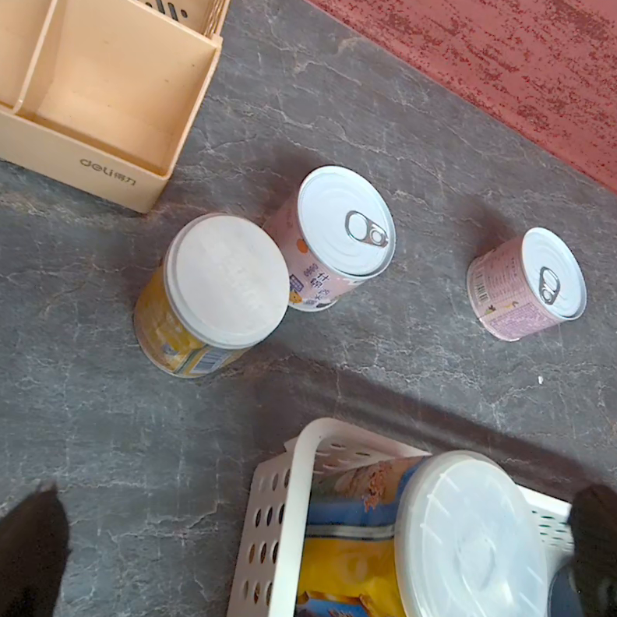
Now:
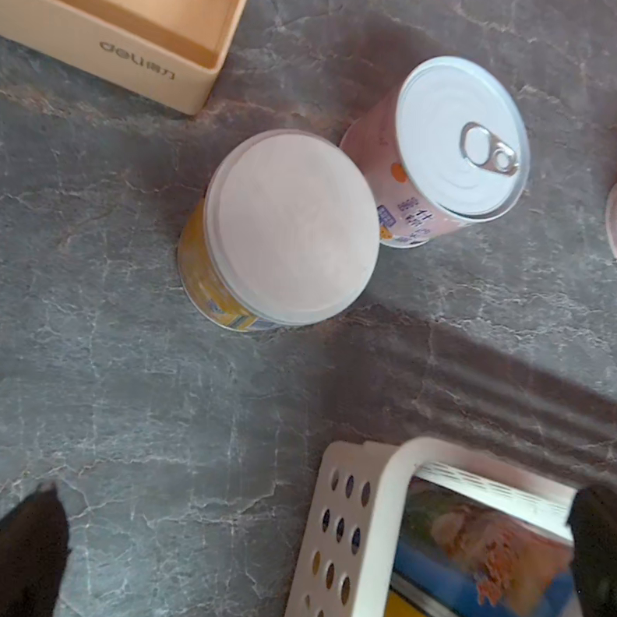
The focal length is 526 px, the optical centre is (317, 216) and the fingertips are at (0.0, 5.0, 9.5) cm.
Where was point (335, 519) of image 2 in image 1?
[265, 512]
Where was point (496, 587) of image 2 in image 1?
[375, 497]
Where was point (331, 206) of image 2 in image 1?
[254, 263]
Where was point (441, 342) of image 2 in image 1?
[346, 384]
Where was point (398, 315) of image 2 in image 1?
[310, 363]
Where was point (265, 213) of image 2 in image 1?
[208, 267]
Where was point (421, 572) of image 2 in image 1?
[330, 514]
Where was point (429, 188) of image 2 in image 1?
[324, 255]
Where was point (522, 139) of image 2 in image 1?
[390, 222]
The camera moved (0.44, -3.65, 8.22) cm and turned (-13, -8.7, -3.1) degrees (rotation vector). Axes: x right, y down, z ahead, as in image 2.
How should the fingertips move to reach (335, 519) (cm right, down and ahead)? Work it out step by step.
In image 1: (265, 512)
Lens distortion: small
Without the rotation = (265, 512) rotated by (13, 8.7, 3.1) degrees = (335, 369)
Disparity in y = 369 - 519 = -150 px
Pixels from centre = 369 - 216 = 153 px
Depth = (focal length * move down - pixels from centre * move ahead) / disparity = (526 * (-3.65) - 153 * 8.22) / (-150) = (-1919.9 - 1257.66) / (-150) = -3177.56 / (-150) = 21.2 cm
Right of the camera: about 0.7 cm
Down from the camera: about 11.4 cm
Offset = (right, down, depth) - fingertips = (0.7, 11.4, 21.2) - (0.0, 5.0, 9.5) = (0.7, 6.4, 11.7) cm
Would closing now pinch that exact spot? no
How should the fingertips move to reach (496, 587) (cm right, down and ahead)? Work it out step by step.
In image 1: (375, 497)
Lens distortion: small
Without the rotation = (375, 497) rotated by (13, 8.7, 3.1) degrees = (438, 367)
Disparity in y = 367 - 587 = -220 px
Pixels from centre = 367 - 216 = 151 px
Depth = (focal length * move down - pixels from centre * move ahead) / disparity = (526 * (-3.65) - 151 * 8.22) / (-220) = (-1919.9 - 1241.22) / (-220) = -3161.12 / (-220) = 14.4 cm
Right of the camera: about 4.9 cm
Down from the camera: about 9.5 cm
Offset = (right, down, depth) - fingertips = (4.9, 9.5, 14.4) - (0.0, 5.0, 9.5) = (4.9, 4.5, 4.9) cm
Would closing now pinch that exact spot? no
